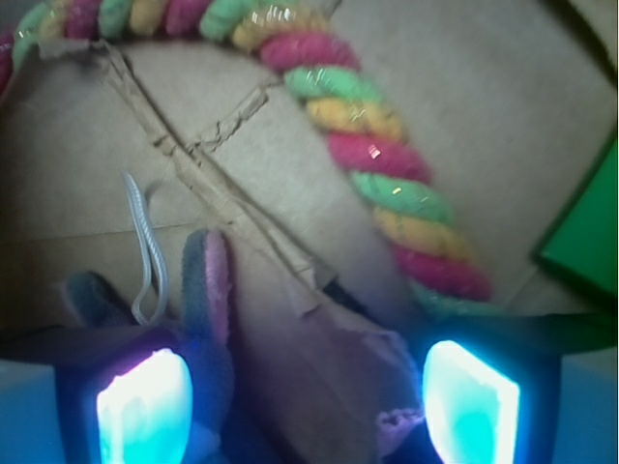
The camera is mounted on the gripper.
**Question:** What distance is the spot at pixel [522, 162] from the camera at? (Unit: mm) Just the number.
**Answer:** 83

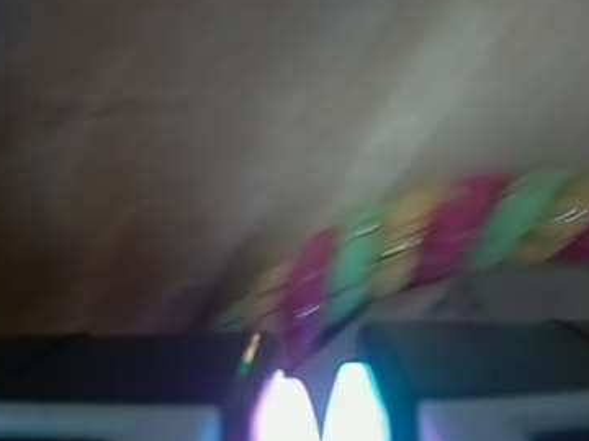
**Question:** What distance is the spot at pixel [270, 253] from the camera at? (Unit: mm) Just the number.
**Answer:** 112

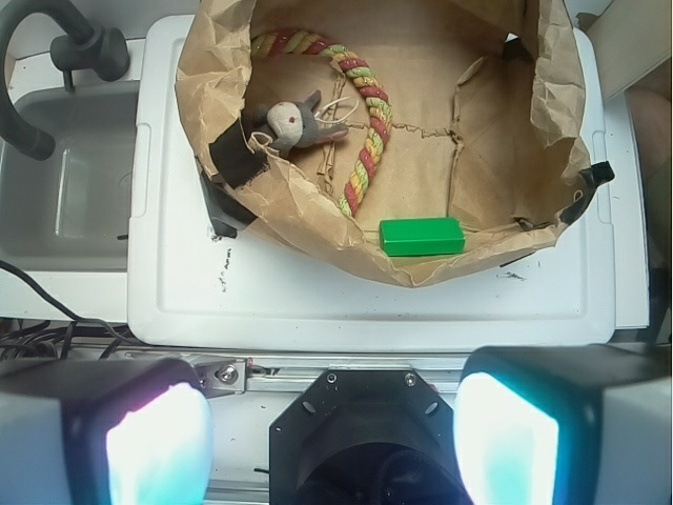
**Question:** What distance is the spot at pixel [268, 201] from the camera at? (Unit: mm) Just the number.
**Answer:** 179

